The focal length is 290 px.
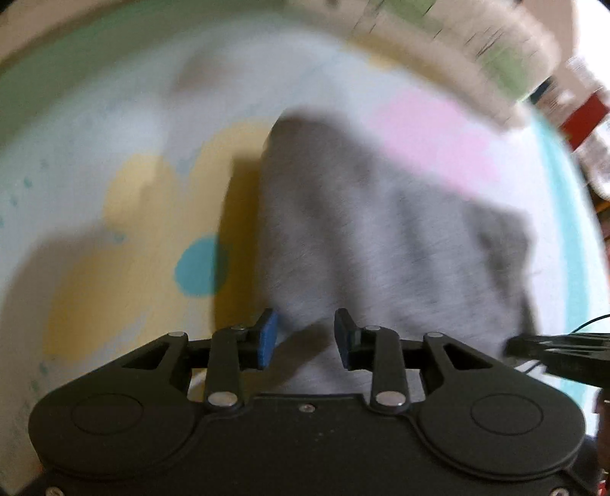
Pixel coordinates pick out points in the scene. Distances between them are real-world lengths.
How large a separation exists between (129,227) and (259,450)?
0.677 ft

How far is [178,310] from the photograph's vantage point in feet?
0.580

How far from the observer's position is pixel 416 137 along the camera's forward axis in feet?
1.183

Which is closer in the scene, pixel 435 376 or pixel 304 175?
pixel 435 376

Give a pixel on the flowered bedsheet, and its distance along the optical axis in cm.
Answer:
(114, 213), 19.3 cm

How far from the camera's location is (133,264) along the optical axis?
0.594 feet

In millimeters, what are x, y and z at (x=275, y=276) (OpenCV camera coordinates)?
(-20, 13, 161)

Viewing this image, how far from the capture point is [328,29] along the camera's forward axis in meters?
0.505

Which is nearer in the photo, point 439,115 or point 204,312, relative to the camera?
point 204,312

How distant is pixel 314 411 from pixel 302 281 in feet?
0.348

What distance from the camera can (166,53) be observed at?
317 millimetres

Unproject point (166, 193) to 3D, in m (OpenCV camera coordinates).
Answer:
(-0.121, -0.051, 0.215)

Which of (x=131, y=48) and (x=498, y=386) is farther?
(x=131, y=48)

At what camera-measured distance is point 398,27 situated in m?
0.453

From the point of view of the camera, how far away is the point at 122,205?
0.198 metres

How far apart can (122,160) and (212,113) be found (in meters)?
0.111

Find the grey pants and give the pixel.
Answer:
[381, 237]

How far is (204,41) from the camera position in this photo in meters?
0.355

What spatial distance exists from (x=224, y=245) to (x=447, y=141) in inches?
14.72
